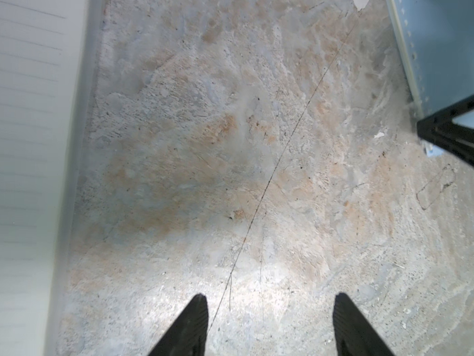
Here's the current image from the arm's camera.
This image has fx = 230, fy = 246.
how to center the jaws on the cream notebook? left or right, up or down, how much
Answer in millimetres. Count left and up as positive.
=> 147, 102
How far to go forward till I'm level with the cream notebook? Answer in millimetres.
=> 93
